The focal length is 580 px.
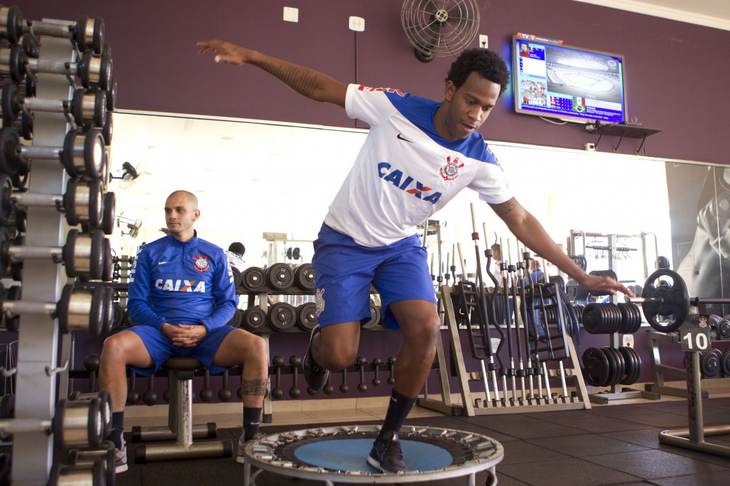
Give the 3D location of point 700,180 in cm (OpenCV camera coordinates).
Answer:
(325, -61, 562)

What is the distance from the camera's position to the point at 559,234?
521 centimetres

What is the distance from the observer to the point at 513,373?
12.4 ft

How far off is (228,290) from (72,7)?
2650 mm

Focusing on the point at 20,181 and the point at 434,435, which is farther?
the point at 434,435

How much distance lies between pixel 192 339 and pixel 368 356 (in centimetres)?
207

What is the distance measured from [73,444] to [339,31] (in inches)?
154

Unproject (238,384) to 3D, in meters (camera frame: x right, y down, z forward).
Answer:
(-0.89, 1.00, 4.09)

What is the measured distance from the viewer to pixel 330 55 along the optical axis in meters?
4.59

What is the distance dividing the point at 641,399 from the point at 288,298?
292 cm

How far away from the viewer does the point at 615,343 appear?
468 cm

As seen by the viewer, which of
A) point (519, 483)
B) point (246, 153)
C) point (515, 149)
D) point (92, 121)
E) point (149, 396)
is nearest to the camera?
point (92, 121)

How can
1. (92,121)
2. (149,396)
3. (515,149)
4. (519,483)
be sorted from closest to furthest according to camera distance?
(92,121) → (519,483) → (149,396) → (515,149)

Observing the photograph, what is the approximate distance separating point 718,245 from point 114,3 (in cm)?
563

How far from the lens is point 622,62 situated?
5461mm

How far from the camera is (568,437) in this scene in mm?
3051

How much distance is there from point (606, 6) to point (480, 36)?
1482 millimetres

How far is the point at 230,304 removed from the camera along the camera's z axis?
2.76 metres

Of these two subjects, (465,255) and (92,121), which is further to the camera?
(465,255)

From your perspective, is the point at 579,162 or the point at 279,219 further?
the point at 579,162

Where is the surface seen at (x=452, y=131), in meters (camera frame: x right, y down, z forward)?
(0.32, -0.41, 2.14)

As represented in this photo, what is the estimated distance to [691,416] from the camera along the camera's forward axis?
270 centimetres

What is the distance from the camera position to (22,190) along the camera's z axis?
1.60 meters
